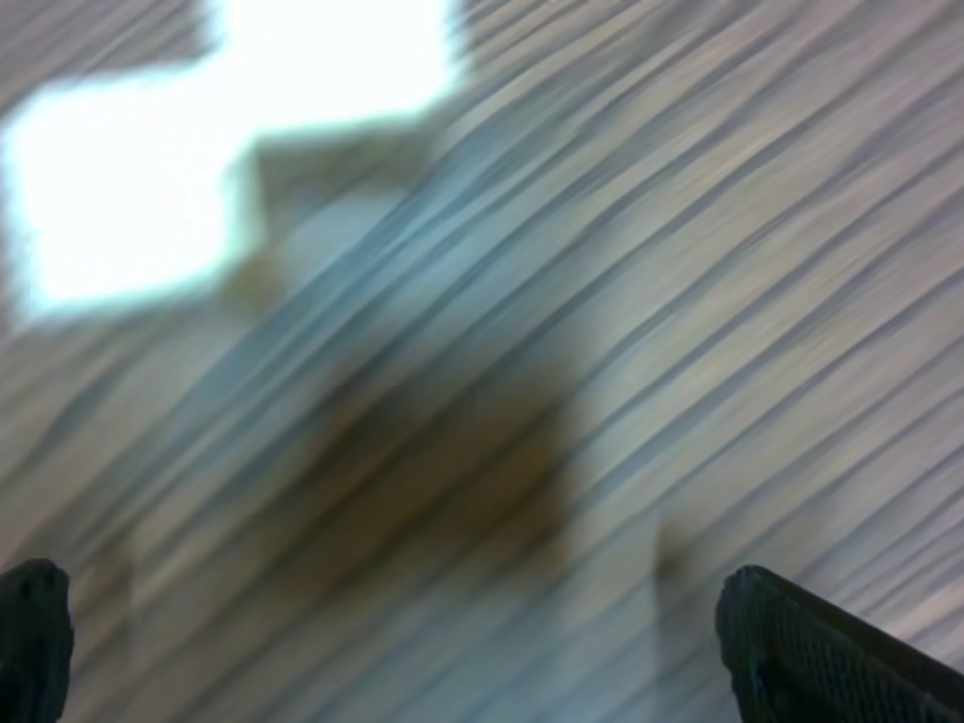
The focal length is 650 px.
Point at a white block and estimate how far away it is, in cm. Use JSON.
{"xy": [119, 153], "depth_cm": 12.0}
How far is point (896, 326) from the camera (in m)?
0.120
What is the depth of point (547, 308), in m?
0.120
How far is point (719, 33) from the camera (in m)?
0.122
